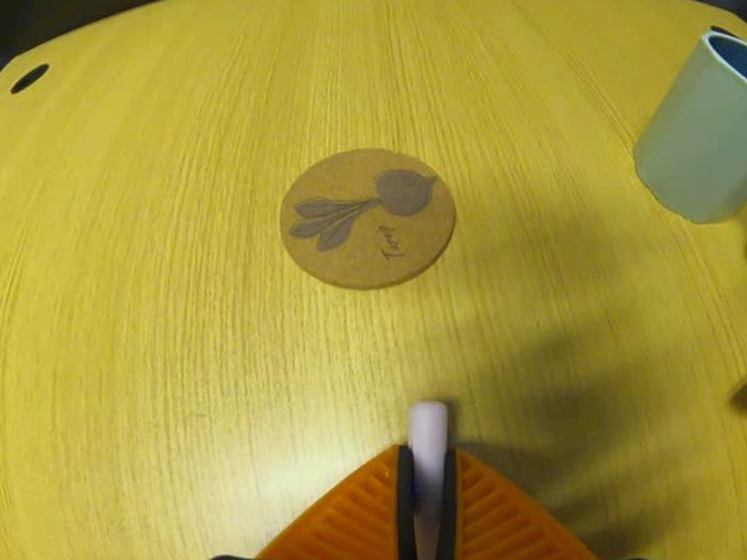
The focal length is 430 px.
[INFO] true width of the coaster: 8.9 cm
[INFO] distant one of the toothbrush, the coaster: the coaster
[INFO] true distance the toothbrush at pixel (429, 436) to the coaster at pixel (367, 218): 12.2 cm
